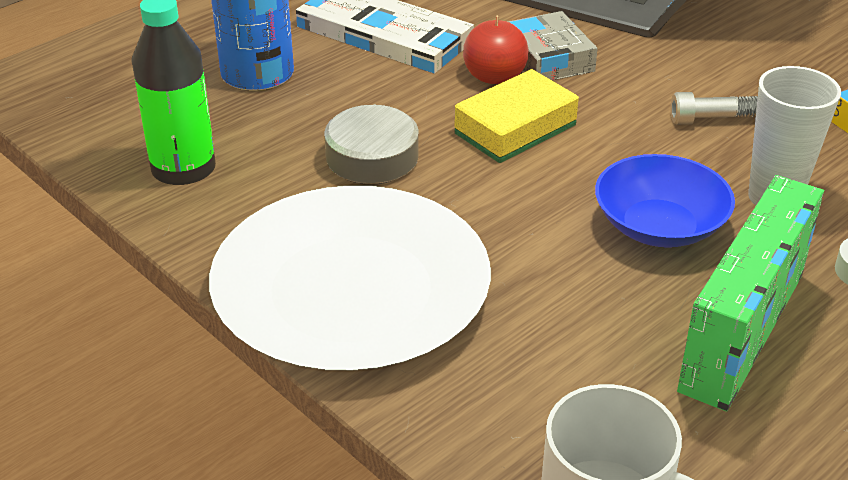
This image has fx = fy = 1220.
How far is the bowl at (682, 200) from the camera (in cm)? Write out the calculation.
Real size ≈ 11.3 cm
Endpoints: (598, 200), (734, 200)
Size in pixels = 734 − 598 = 136 px
Depth = focal length × real size ÷ size in pixels = 1220 × 11.3 ÷ 136 = 101.4 cm
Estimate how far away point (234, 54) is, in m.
1.184
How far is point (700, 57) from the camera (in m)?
1.261
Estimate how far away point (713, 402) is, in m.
0.880
